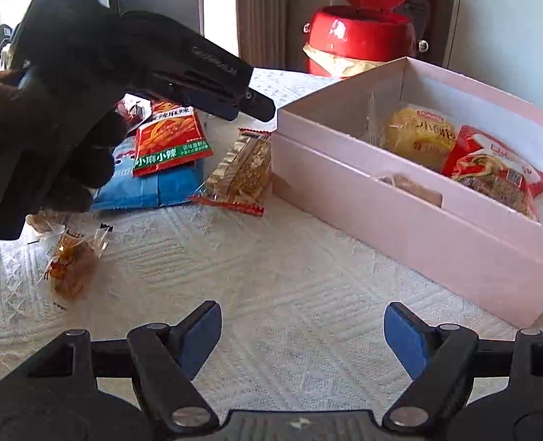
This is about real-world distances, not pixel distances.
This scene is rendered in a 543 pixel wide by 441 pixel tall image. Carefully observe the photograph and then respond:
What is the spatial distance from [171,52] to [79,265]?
0.439 feet

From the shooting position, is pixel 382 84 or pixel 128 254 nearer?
pixel 128 254

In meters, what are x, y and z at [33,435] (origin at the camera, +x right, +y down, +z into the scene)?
(-0.041, 0.036, 0.045)

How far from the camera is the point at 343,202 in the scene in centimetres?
22.2

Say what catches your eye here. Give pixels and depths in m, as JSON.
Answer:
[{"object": "red chilli packet", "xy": [170, 135], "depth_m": 0.289}, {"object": "pink box", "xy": [420, 214], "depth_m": 0.184}, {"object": "red noodle packet", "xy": [495, 169], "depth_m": 0.235}, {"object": "blue packet", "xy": [148, 184], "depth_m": 0.258}, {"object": "orange sweet", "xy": [71, 263], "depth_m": 0.199}, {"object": "cracker pack", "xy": [244, 169], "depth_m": 0.257}]

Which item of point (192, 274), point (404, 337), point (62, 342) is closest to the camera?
point (62, 342)

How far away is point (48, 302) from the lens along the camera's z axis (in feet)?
0.637

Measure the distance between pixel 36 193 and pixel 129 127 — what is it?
0.191 meters

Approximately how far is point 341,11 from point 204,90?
30.07 inches

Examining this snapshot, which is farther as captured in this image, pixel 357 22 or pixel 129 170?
pixel 357 22

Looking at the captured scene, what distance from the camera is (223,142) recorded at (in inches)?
12.51

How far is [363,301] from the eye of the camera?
195 millimetres

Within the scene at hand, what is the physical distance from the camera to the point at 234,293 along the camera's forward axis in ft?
0.663

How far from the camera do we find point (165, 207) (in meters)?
0.259

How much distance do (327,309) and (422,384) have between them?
13.0 cm

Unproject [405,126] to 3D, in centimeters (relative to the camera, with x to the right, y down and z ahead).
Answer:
(10.4, -7.5, 27.1)

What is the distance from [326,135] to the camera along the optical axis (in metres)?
0.206

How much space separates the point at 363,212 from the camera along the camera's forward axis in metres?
0.214
